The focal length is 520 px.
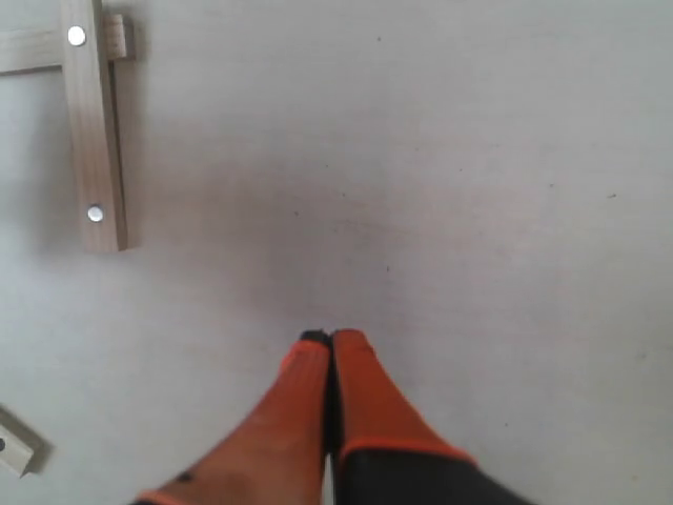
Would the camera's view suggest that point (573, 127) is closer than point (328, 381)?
No

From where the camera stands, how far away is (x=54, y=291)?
250 millimetres

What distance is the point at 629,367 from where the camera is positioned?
0.20m

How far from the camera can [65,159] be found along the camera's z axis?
0.24m

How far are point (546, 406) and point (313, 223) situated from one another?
0.393ft

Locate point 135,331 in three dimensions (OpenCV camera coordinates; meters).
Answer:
(-0.093, 0.047, 0.243)

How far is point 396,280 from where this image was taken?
218 mm

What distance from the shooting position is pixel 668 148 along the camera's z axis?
0.639 feet

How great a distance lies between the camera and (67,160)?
24.4cm

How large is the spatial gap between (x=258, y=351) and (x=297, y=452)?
16.7 centimetres

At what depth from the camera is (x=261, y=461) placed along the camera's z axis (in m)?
0.07

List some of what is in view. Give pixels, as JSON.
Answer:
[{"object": "slanted stick", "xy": [14, 447]}]

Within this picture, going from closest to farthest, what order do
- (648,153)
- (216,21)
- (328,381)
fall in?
(328,381), (648,153), (216,21)

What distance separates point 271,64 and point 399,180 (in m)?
0.07

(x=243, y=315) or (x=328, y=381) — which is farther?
(x=243, y=315)

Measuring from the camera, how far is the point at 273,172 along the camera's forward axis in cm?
22.6

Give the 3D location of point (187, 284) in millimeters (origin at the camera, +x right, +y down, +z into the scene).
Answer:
(-67, 25, 237)

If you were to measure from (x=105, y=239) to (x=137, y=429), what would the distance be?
0.298ft
